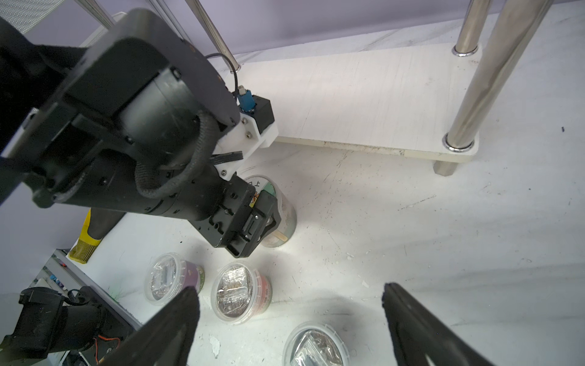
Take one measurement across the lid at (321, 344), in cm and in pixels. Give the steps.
True size ≈ 6.1 cm
Opposite edges: (285, 344), (344, 344)
Apparent size = 344 − 285 = 59 px
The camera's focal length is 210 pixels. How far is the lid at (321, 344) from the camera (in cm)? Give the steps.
Depth = focal length × true size ÷ apparent size = 210 × 6.1 ÷ 59 = 21.7 cm
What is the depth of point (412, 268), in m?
0.26
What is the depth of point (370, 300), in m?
0.26
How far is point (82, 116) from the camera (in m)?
0.10
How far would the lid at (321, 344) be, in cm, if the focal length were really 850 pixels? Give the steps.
Depth = focal length × true size ÷ apparent size = 850 × 6.1 ÷ 59 = 87.9 cm
